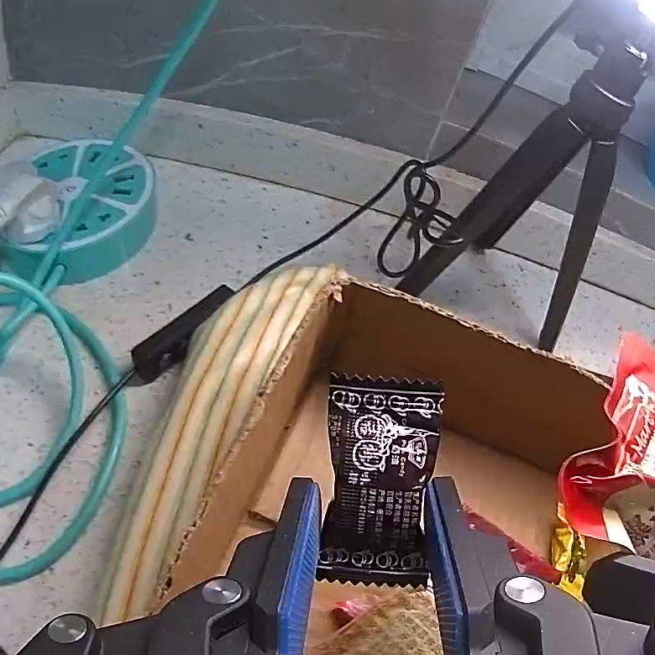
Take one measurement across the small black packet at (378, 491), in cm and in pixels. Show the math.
Real size ≈ 5.0 cm
Edge pixels: (371, 584), (387, 379)
Size in pixels = √((387 − 371)² + (584 − 379)²) = 206 px
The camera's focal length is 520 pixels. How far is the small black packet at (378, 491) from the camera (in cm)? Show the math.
Depth = focal length × real size ÷ size in pixels = 520 × 5.0 ÷ 206 = 12.6 cm
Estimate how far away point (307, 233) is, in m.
0.350
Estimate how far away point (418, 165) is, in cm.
26.1
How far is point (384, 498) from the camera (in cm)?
11.9
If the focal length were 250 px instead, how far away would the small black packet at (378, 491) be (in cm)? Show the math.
Depth = focal length × real size ÷ size in pixels = 250 × 5.0 ÷ 206 = 6.1 cm
